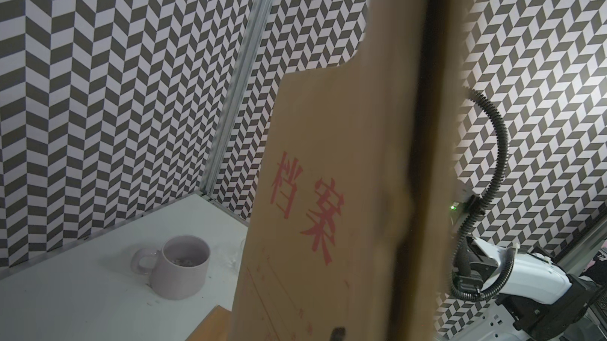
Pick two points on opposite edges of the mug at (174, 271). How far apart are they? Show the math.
Physical span ≈ 11.4 cm
Edges: (165, 243), (184, 297)
Apparent span = √((184 - 165)² + (297 - 243)²) = 57 px
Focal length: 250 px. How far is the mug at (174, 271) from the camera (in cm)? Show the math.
Depth = focal length × physical span / apparent span = 250 × 11.4 / 57 = 50.0 cm
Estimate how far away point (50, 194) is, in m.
0.438
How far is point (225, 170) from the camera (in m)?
0.826
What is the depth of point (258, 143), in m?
0.773
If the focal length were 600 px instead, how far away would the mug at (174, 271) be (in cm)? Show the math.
Depth = focal length × physical span / apparent span = 600 × 11.4 / 57 = 120.0 cm
